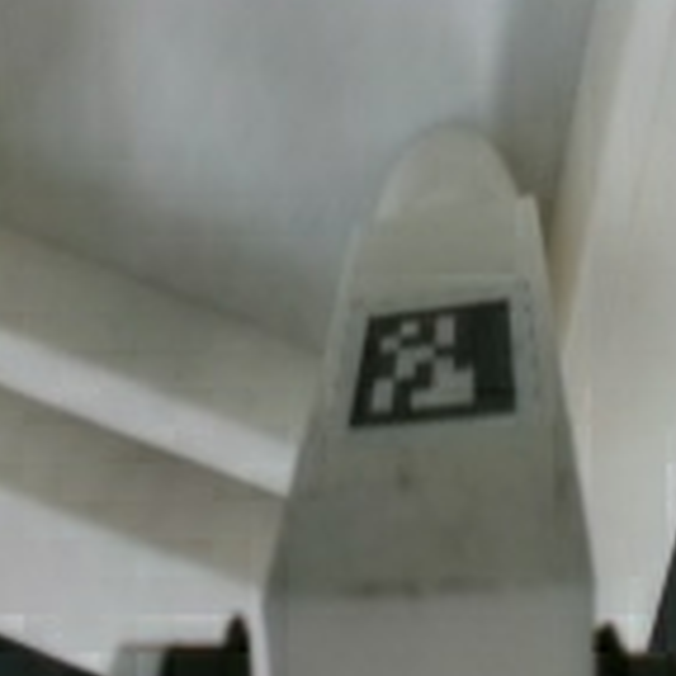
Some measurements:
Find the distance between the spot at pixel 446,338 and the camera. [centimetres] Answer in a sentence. The spot at pixel 446,338 lies at roughly 10.0 centimetres from the camera.
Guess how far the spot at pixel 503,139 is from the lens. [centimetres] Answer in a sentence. From where the picture was taken, the spot at pixel 503,139 is about 15.3 centimetres away.
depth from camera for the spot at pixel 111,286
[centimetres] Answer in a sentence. In camera coordinates, the spot at pixel 111,286 has a depth of 16.5 centimetres.
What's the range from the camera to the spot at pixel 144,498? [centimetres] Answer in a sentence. Looking through the camera, the spot at pixel 144,498 is about 15.9 centimetres away.
